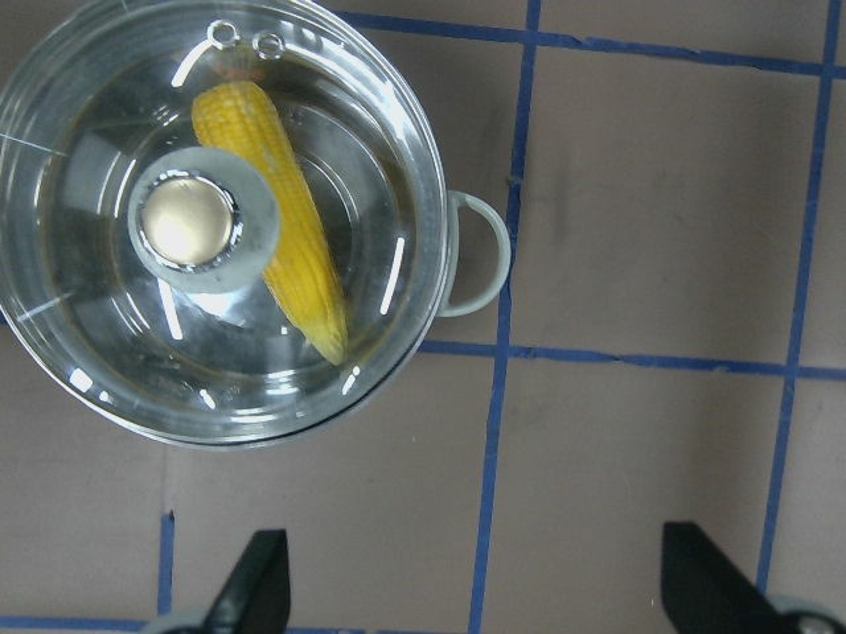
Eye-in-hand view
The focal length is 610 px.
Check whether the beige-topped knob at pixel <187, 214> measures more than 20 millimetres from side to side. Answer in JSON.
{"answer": true}
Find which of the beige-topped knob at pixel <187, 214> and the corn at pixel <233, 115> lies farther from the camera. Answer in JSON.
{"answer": "corn"}
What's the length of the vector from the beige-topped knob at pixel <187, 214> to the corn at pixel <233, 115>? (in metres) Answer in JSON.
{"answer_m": 0.116}
